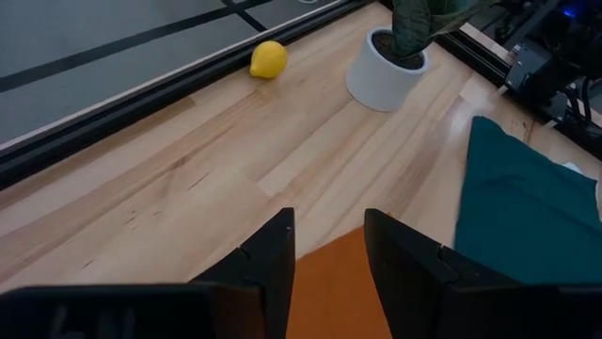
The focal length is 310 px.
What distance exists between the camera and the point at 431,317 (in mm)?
63

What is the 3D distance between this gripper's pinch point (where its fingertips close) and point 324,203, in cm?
22.2

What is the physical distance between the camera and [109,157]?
28.4 centimetres

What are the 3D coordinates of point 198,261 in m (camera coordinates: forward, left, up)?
(0.260, 0.090, -0.076)

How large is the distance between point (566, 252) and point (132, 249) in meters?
0.512

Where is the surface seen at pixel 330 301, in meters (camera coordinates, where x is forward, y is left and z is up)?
(0.270, -0.025, -0.114)

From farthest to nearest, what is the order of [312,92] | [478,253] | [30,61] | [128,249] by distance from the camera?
[30,61], [312,92], [478,253], [128,249]

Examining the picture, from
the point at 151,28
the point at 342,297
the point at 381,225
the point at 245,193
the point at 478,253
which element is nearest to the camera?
the point at 381,225

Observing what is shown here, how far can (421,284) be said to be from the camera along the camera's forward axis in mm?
66

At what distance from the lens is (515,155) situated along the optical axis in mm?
480

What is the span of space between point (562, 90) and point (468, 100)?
8.32 inches

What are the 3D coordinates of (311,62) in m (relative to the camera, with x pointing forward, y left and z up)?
(0.457, -0.013, 0.165)

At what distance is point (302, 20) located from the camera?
1.606 feet

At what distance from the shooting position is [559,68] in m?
0.531

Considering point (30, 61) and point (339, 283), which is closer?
point (339, 283)

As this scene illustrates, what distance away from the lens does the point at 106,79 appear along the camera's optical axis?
1342 millimetres

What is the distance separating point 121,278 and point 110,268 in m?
0.012

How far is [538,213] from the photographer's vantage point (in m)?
0.422

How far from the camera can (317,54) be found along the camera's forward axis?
47.3 cm

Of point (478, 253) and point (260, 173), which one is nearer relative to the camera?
point (260, 173)

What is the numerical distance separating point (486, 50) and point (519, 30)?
1.964m

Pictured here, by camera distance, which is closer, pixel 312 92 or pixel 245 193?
pixel 245 193

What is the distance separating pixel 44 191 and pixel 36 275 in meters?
0.070

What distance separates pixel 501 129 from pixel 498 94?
117 mm

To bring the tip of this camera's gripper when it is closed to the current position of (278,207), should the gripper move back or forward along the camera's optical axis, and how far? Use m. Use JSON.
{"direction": "forward", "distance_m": 0.202}

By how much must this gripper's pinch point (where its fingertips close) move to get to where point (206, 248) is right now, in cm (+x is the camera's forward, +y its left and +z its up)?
(15.9, 9.5, -4.7)

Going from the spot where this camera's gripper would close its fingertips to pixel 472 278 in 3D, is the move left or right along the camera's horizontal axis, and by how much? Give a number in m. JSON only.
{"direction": "right", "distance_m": 0.023}
